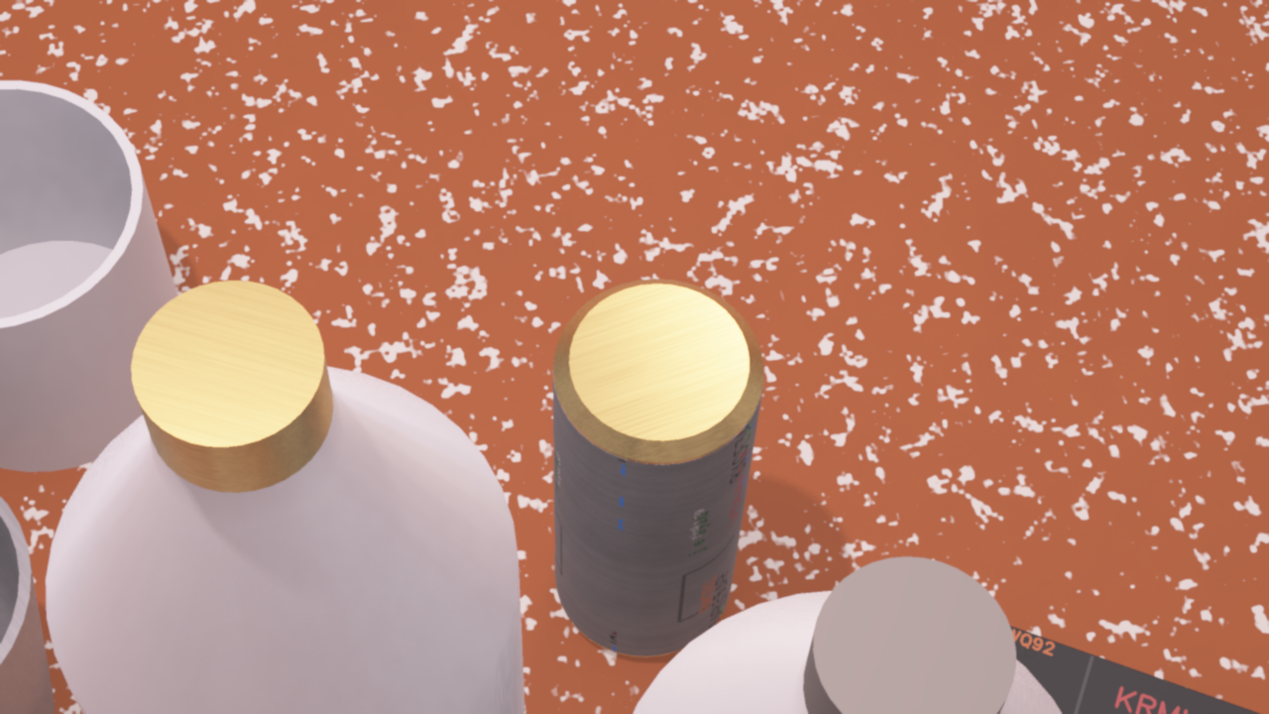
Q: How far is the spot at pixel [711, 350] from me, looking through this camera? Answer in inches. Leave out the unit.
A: 21.9
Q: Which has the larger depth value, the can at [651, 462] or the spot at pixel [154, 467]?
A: can at [651, 462]
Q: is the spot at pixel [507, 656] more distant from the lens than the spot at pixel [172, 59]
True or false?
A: false
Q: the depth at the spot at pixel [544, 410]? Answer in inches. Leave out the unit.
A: 27.5
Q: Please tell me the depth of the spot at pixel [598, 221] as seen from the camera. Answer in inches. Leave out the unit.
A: 28.9
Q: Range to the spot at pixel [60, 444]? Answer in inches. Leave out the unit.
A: 26.4
